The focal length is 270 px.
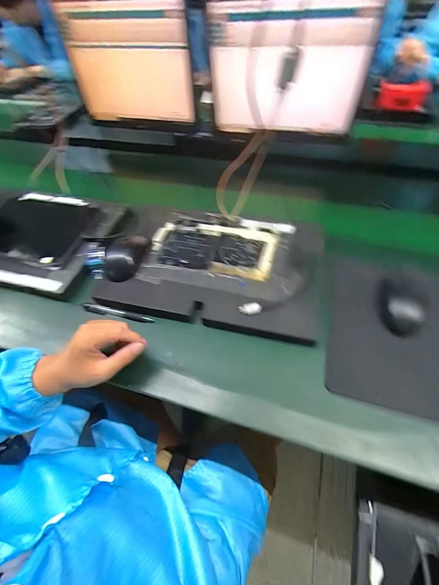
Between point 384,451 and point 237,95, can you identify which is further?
point 237,95

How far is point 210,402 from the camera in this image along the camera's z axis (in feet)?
1.225

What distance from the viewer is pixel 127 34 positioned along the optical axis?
612 mm

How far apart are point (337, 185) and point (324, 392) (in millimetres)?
569

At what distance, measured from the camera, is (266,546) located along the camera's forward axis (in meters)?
0.784

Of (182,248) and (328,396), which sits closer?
(328,396)

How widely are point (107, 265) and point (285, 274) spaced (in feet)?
1.049

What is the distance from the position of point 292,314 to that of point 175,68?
69.2cm

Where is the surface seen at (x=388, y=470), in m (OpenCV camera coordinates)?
(0.205, 0.216, 0.322)

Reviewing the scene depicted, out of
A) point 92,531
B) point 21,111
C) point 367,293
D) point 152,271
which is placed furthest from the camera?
point 21,111

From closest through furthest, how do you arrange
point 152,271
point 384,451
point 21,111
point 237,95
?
1. point 384,451
2. point 152,271
3. point 237,95
4. point 21,111

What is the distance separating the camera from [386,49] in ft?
2.877

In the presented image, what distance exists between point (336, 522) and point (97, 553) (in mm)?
806

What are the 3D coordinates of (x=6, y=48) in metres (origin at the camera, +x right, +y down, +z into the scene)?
(-1.019, -1.172, 1.273)

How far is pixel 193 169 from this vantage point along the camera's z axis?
0.810 metres

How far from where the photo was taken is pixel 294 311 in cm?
41.5

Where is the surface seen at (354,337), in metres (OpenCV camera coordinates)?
(0.207, 0.070, 0.408)

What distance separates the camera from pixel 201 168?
0.800m

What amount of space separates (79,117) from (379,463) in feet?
4.389

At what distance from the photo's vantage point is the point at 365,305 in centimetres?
41.8

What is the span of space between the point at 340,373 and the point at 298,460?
644 millimetres

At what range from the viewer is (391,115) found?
81.8 centimetres

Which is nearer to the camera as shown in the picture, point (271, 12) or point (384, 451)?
point (384, 451)
